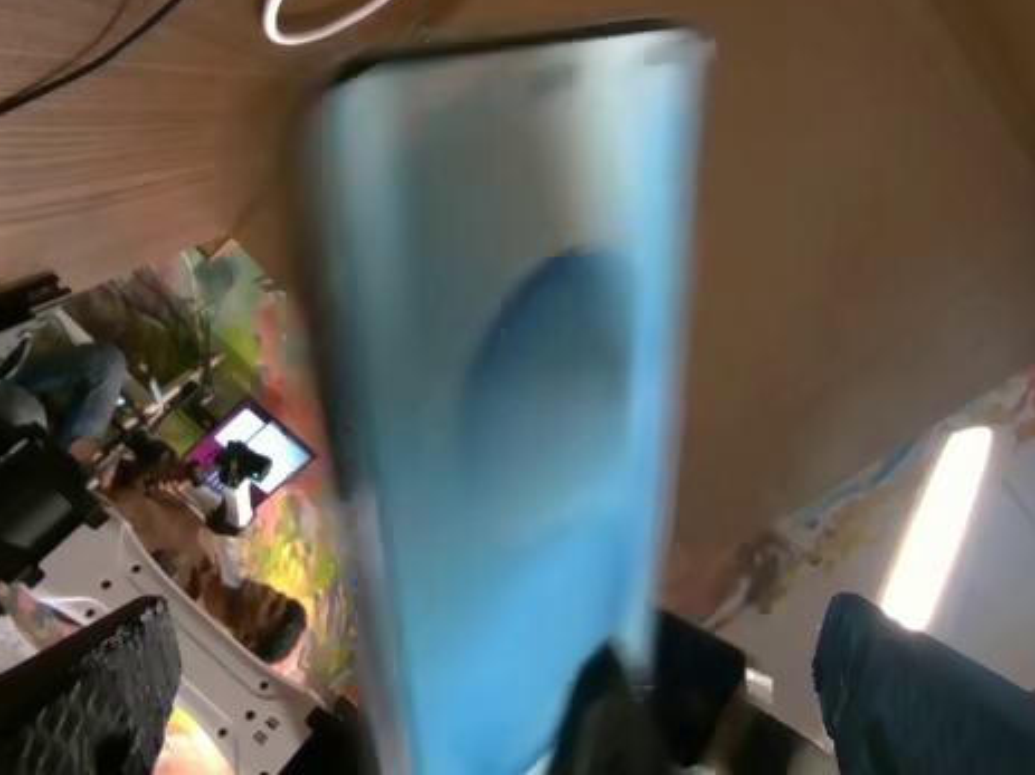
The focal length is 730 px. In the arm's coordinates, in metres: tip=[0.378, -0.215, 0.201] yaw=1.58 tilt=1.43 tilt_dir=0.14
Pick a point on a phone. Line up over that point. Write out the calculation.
Phone: pixel (501, 374)
Where the gripper would land: (369, 512)
Error right in the image ≈ 0.022 m
Error up in the image ≈ -0.016 m, ignoring height (the point only appears above the landing spot because of the viewpoint)
Image right, in the arm's axes = (cos(yaw), sin(yaw)) = (cos(1.58), sin(1.58)) = (-0.009, 1.000)
Image up, in the arm's axes = (-sin(yaw), cos(yaw)) = (-1.000, -0.009)
Move = error right * image right + error up * image up = 0.022 * (-0.009, 1.000) + (-0.016) * (-1.000, -0.009) = (0.016, 0.022) m
New position = tip + move = (0.378, -0.215) + (0.016, 0.022) = (0.394, -0.193) m
Length of the move = sqrt(0.016^2 + 0.022^2) = 0.027 m
Lined up already (within 0.02 m)? 0.027 >= 0.02, so no
